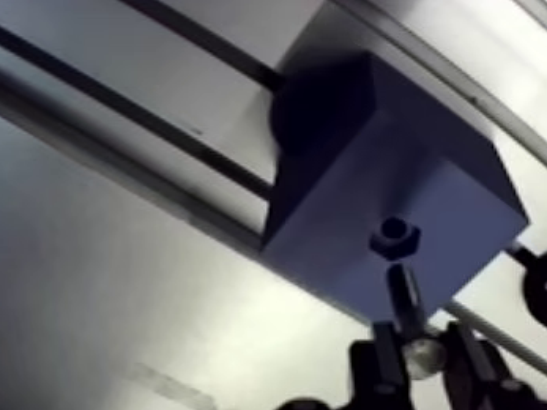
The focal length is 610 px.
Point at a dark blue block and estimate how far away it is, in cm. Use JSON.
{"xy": [385, 158], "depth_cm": 20.5}
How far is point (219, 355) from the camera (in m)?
0.350
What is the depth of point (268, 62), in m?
0.252
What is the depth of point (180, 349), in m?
0.349
